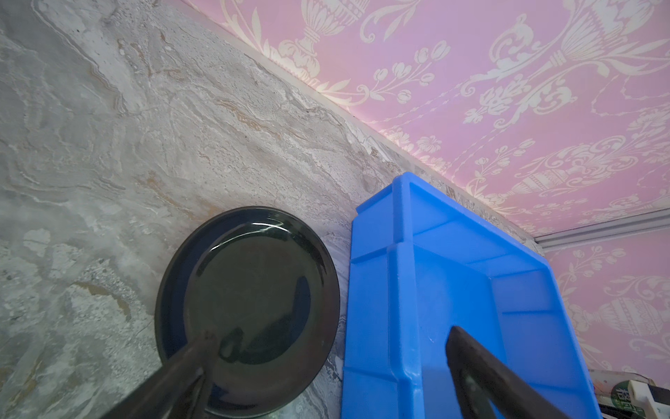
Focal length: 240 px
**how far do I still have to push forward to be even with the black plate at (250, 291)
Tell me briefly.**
I'd say 9.2 centimetres.

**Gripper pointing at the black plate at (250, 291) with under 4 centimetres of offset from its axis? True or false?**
False

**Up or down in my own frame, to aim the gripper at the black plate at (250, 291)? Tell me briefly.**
It's down.

